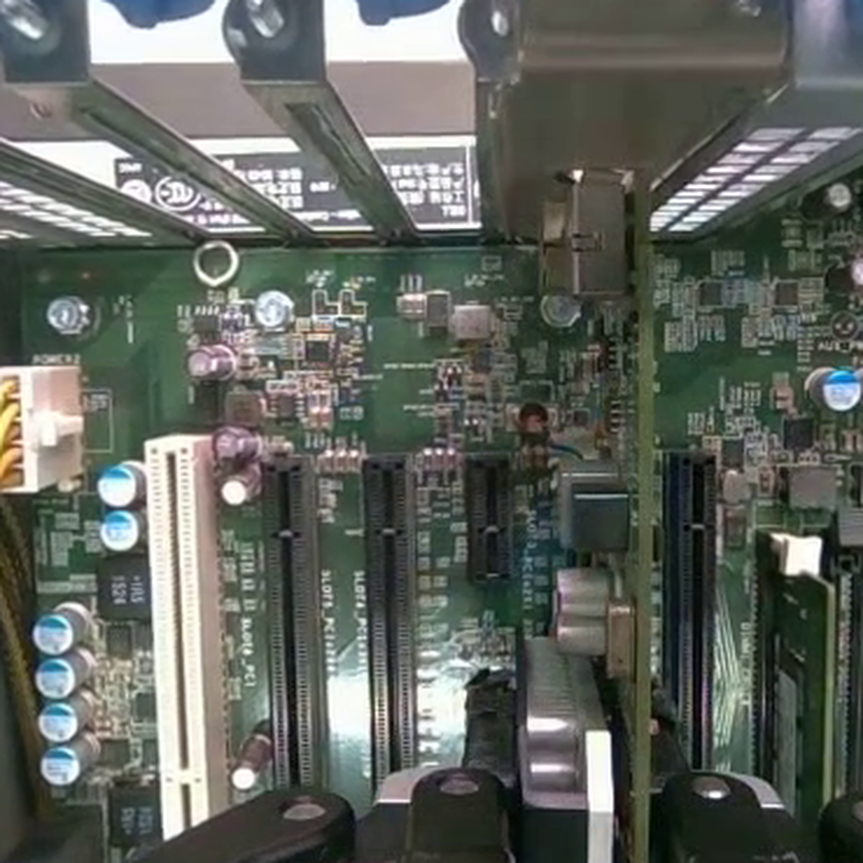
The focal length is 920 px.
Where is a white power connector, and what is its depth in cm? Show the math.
Location: (52, 418)
Endpoints: (21, 368), (29, 493)
Apparent size = √((29 - 21)² + (493 - 368)²) = 125 px
Real size ≈ 2.3 cm
Depth = focal length · real size / apparent size = 920 · 2.3 / 125 = 16.9 cm
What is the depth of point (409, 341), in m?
0.19
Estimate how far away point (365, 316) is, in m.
0.19
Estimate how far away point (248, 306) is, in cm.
18.7
